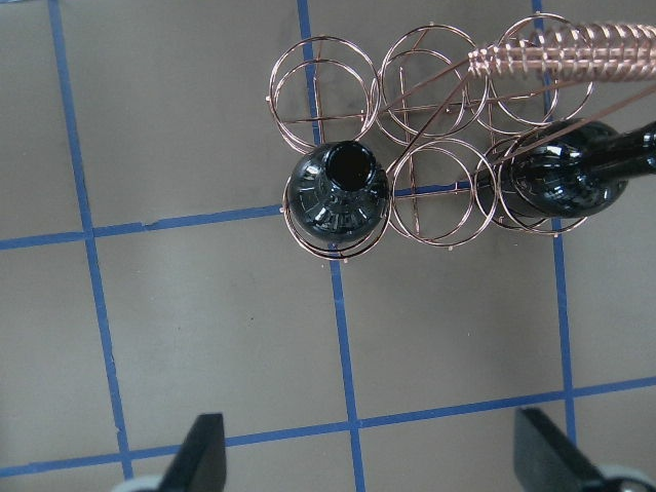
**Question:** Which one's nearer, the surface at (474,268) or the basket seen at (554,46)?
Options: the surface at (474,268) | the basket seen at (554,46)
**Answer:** the basket seen at (554,46)

